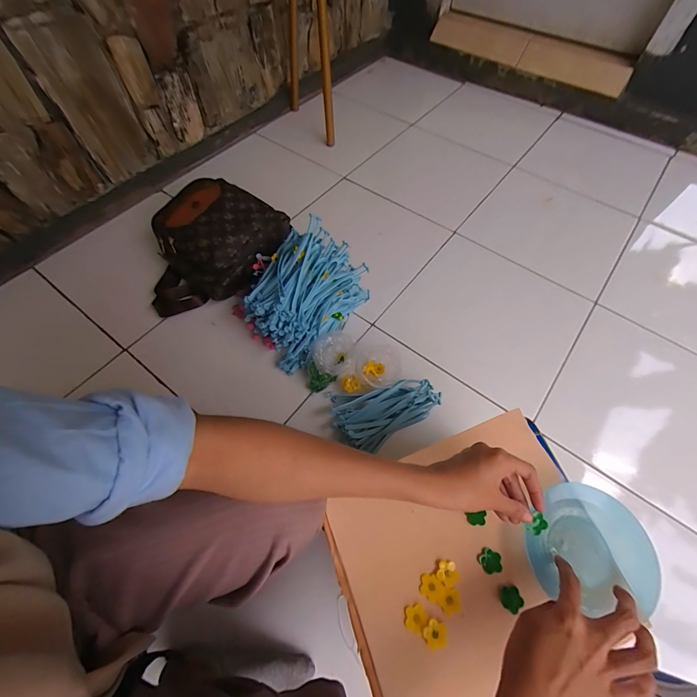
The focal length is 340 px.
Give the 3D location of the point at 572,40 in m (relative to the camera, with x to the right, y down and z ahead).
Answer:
(0.793, -1.089, 1.211)

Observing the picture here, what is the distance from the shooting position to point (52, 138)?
2.478ft

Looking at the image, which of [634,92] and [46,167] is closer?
[46,167]

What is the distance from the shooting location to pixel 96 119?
2.651 ft

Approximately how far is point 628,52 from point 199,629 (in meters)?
1.93

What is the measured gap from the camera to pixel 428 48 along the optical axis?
1.32 meters

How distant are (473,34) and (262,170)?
39.07 inches

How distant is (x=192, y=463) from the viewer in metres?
0.26

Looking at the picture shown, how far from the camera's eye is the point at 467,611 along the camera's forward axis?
34.5cm

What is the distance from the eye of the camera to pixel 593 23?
1.16m

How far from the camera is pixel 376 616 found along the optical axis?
1.140ft

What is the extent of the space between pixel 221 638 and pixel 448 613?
373 millimetres

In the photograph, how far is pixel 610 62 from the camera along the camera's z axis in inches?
45.49

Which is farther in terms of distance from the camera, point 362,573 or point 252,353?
point 252,353

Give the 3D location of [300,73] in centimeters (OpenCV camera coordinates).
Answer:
(-16.0, -92.1, 114.6)

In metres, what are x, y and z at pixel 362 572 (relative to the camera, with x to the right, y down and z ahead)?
(0.016, 0.242, 0.371)

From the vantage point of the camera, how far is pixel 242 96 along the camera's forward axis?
1022 mm

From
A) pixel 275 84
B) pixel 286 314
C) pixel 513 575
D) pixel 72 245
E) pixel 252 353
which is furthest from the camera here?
pixel 275 84

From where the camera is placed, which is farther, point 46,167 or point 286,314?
point 46,167

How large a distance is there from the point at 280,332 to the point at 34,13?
2.460 ft

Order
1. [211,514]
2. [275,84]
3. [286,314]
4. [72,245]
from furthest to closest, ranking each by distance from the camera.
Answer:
1. [275,84]
2. [72,245]
3. [286,314]
4. [211,514]

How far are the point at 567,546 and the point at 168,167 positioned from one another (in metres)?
1.20

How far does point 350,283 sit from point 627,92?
1203 millimetres
